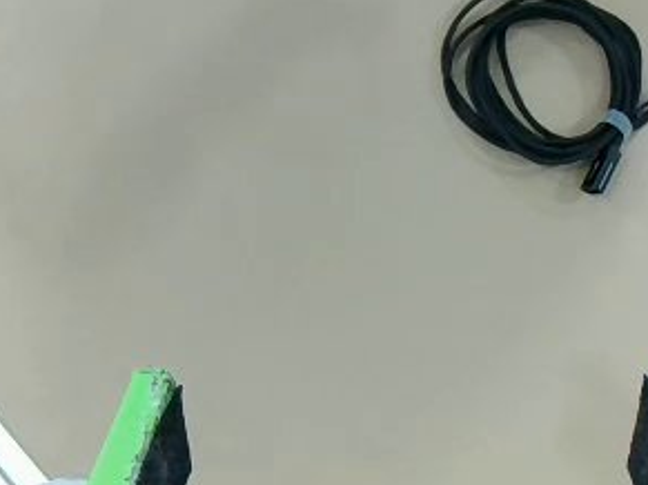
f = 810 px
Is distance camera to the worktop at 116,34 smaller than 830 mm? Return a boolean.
true
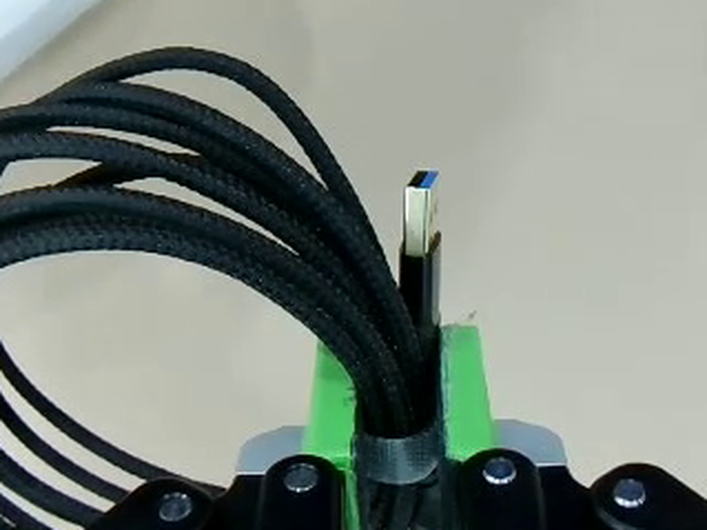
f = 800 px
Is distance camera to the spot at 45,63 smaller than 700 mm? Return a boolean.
true
